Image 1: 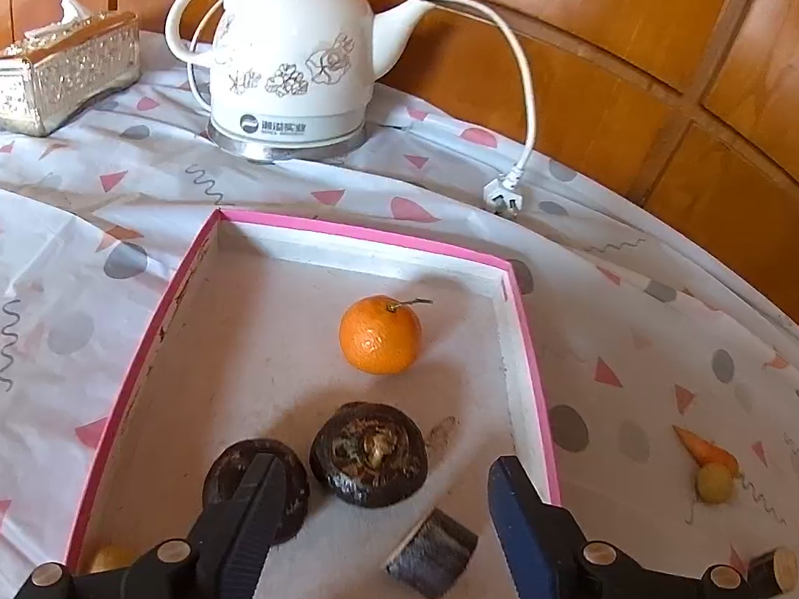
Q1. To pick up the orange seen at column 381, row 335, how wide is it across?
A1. 0.040 metres.

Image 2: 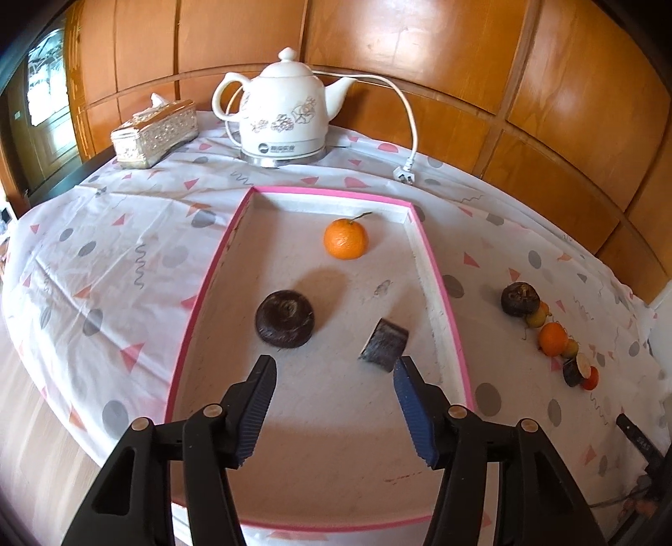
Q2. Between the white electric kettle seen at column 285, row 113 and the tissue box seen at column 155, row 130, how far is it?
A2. 0.271 metres.

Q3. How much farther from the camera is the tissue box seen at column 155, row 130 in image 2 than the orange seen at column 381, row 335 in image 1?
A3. 0.113 metres.

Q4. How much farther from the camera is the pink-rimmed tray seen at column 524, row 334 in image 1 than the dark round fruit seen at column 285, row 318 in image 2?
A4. 0.064 metres.

